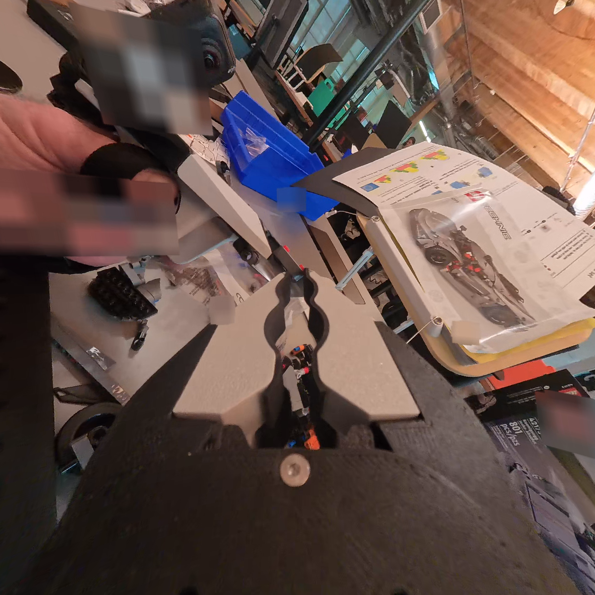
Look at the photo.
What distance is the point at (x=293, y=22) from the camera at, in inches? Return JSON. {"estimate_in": 48.7}
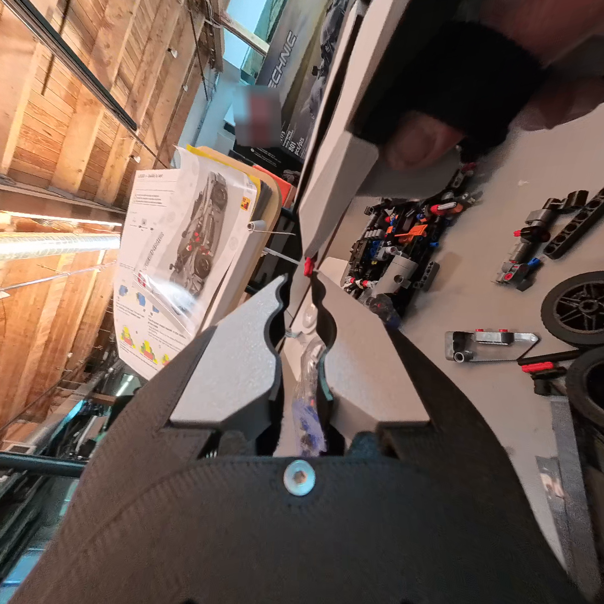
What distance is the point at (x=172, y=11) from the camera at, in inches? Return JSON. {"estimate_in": 170.3}
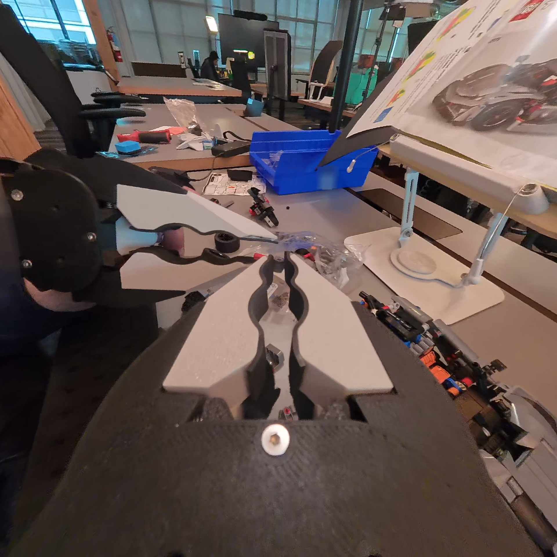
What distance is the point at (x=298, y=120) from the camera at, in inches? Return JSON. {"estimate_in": 176.4}
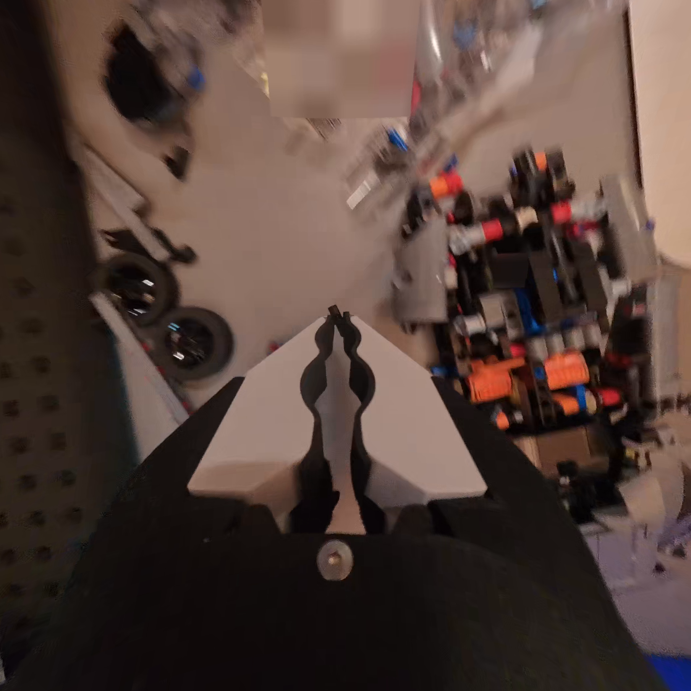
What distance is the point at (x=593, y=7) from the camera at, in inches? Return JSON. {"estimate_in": 6.8}
